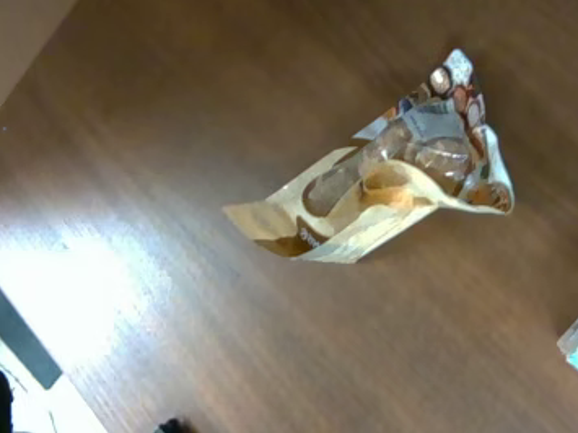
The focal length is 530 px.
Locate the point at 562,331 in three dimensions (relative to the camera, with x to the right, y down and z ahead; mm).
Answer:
(191, 80, 357)

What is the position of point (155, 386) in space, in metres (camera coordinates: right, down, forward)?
(-0.117, 0.150, 0.476)

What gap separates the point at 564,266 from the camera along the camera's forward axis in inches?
14.14

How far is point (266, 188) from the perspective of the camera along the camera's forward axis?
448mm

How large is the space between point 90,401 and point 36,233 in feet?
0.560

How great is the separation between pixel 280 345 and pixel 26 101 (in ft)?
1.185

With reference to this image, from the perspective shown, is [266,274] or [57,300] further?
[57,300]

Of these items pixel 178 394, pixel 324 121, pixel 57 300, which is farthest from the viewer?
pixel 57 300

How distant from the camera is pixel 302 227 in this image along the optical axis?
1.334 feet

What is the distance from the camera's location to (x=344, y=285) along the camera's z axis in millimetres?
417

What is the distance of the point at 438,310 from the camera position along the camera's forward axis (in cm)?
38.9

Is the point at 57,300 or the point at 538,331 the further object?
the point at 57,300

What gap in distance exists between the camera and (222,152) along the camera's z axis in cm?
46.5

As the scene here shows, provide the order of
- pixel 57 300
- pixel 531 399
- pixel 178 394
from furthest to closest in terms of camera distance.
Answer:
pixel 57 300
pixel 178 394
pixel 531 399

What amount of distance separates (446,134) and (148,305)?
299 mm

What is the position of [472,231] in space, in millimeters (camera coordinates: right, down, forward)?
(136, 11, 383)

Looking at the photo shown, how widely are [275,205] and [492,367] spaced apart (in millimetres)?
205

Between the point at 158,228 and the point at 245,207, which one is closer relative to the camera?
the point at 245,207

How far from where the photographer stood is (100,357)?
50.0cm

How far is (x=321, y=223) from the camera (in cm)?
38.3

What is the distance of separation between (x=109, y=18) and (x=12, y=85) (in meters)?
0.129

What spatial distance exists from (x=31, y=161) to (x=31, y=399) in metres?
1.414

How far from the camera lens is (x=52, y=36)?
54.4 cm
